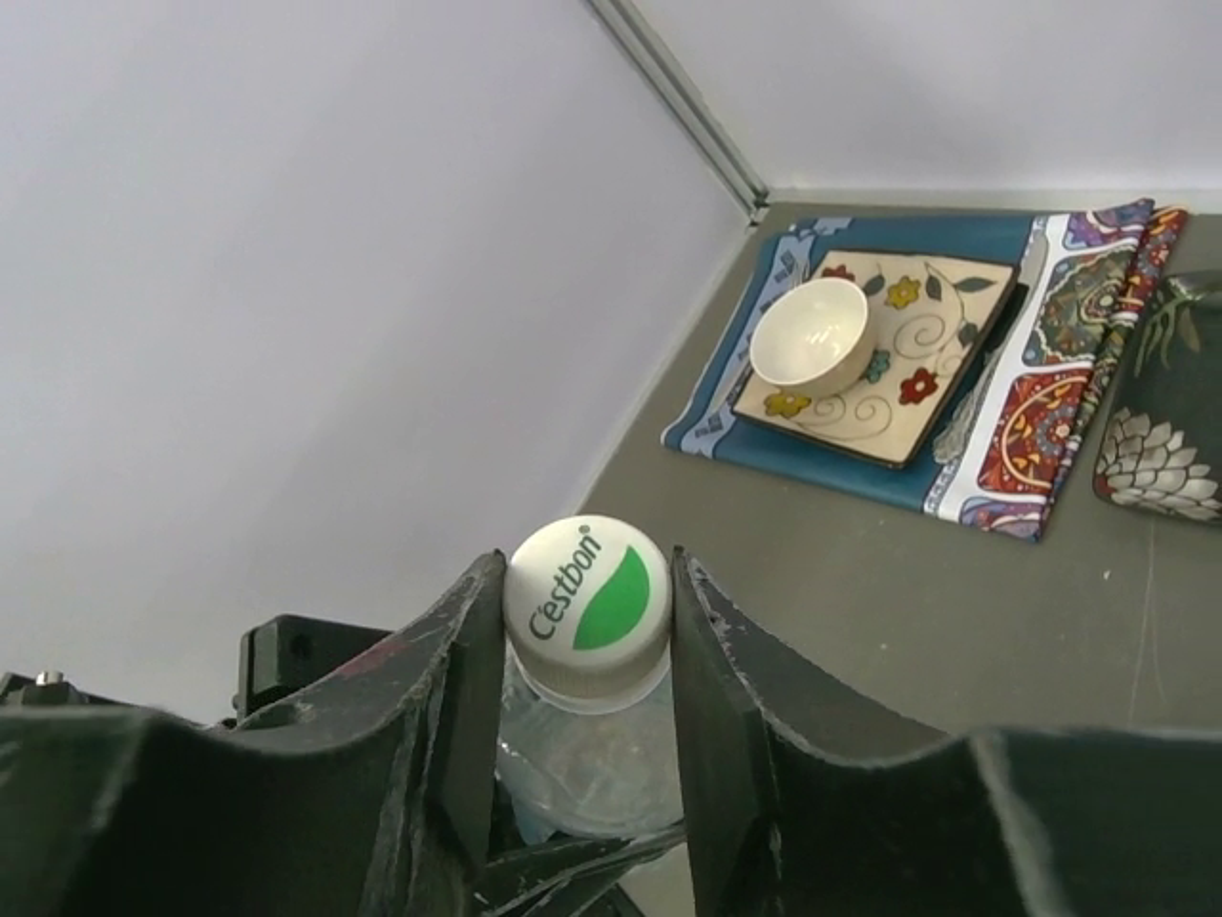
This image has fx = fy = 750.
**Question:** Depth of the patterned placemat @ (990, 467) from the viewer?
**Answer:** Depth: 58.5 cm.

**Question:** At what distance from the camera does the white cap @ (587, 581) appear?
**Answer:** 13.2 cm, roughly.

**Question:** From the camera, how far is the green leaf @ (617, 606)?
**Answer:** Somewhere near 13.0 cm.

